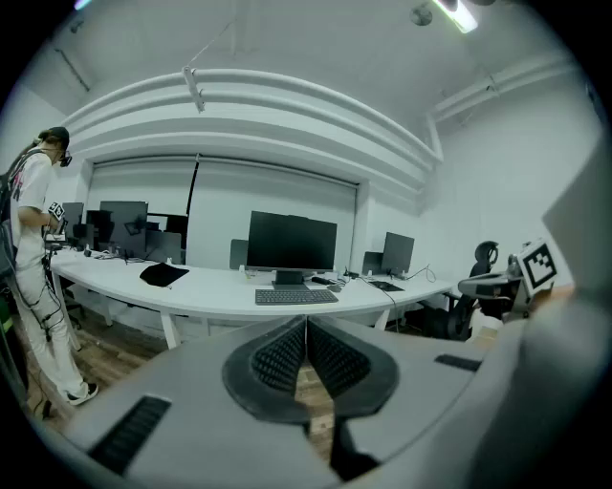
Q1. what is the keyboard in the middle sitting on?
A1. it's on the white desk, in front of the monitor.

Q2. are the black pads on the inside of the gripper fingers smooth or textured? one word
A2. textured

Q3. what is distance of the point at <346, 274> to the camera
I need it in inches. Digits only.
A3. 48.8

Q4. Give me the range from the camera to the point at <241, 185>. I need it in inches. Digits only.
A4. 51.6

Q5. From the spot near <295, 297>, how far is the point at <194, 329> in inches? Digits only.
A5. 46.4

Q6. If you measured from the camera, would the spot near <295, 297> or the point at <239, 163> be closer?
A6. spot near <295, 297>

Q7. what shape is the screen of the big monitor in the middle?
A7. it's a wide rectangle.

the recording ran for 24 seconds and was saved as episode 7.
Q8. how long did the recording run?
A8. 24 seconds

